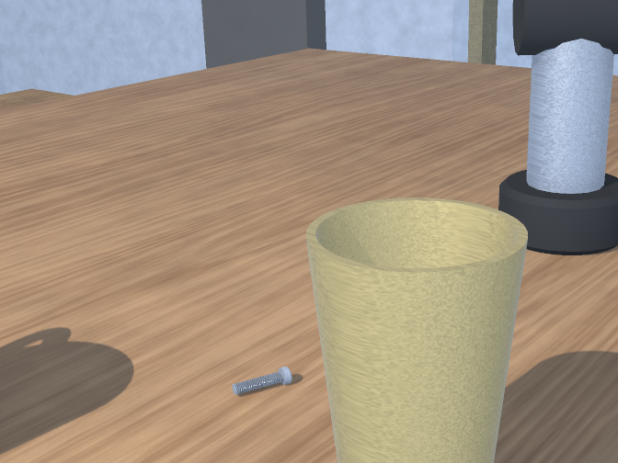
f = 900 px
the bolt @ (263, 381) range from camera	398 millimetres.
the point at (471, 288) distance from viewpoint	248 millimetres.
estimated depth of the point at (411, 96)	1012 millimetres.
depth to the point at (391, 220)	306 millimetres.
distance the bolt @ (263, 381) to the point at (391, 220)	126 millimetres.
distance from camera to the point at (462, 85)	1065 millimetres.
